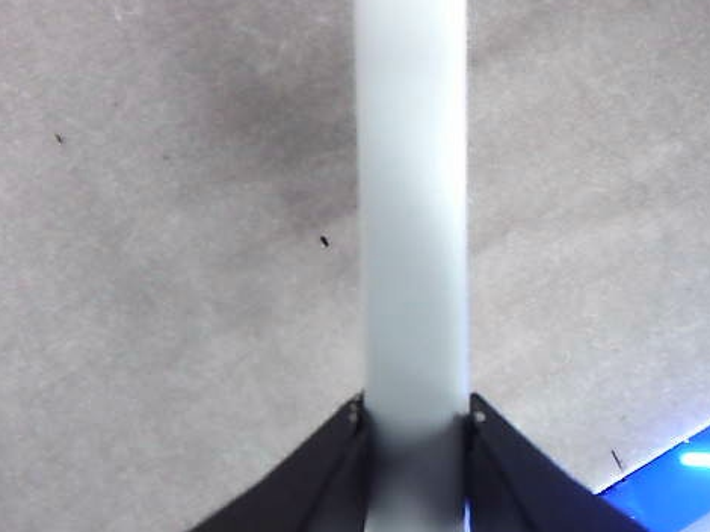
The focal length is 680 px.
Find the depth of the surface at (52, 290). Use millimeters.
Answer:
301 mm or so.
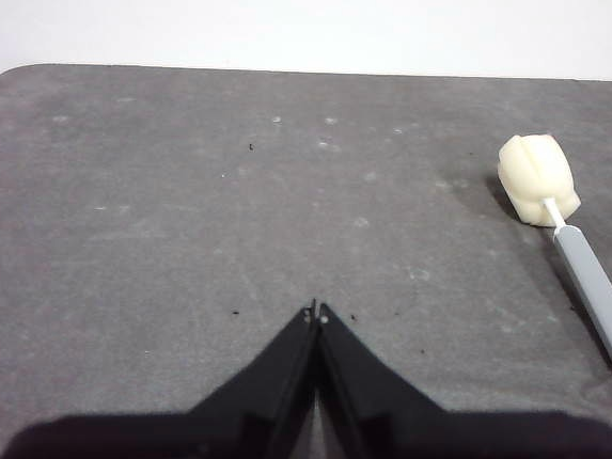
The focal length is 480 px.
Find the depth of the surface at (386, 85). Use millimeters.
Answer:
697 mm or so.
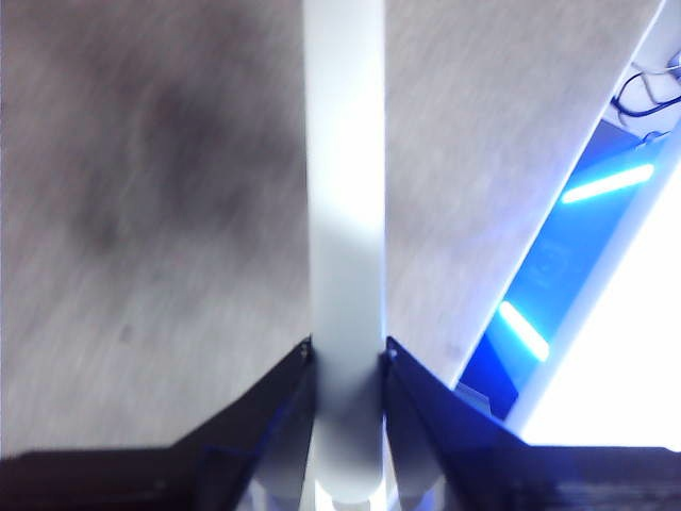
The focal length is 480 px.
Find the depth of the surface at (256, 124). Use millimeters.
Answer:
223 mm or so.
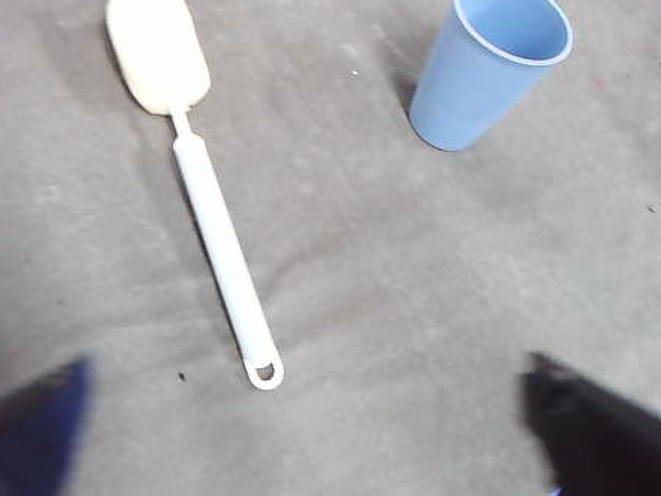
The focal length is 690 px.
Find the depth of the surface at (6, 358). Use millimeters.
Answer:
351 mm or so.
